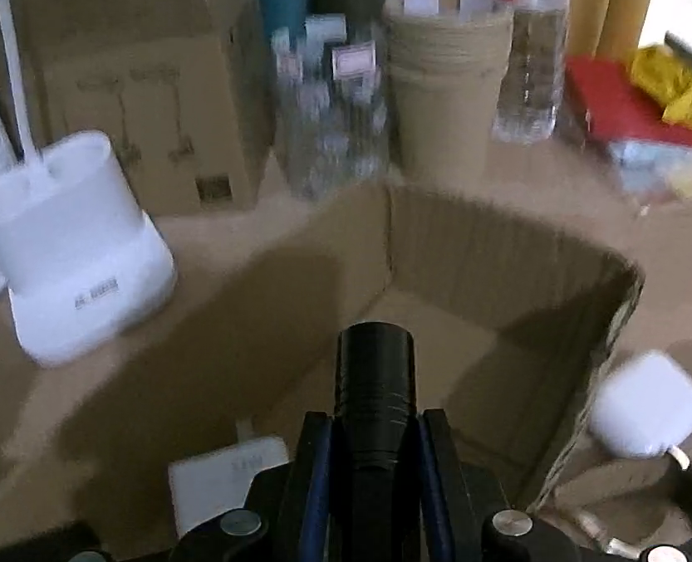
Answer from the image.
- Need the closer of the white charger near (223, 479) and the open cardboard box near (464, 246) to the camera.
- The white charger
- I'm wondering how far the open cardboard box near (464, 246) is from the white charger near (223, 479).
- 13.4 centimetres
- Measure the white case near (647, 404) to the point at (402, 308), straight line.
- 12.3 centimetres
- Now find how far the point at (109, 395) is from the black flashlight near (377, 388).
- 9.3 centimetres
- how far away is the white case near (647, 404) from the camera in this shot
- 17.8 centimetres
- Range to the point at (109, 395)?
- 15.2 centimetres
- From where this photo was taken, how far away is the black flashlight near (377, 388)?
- 11.7 centimetres
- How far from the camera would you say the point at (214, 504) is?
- 15.9 centimetres
